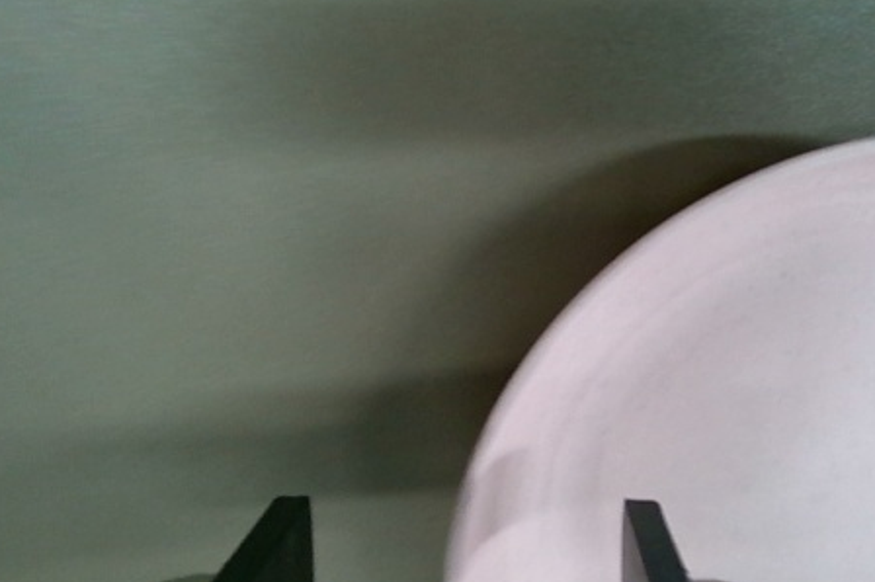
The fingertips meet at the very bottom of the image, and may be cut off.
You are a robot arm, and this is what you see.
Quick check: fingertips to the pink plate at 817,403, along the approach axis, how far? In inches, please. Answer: Roughly 1.3 inches.
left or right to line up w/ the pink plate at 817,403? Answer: Right.
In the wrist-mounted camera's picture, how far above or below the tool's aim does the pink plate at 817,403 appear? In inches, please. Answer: Up: 1.1 inches.
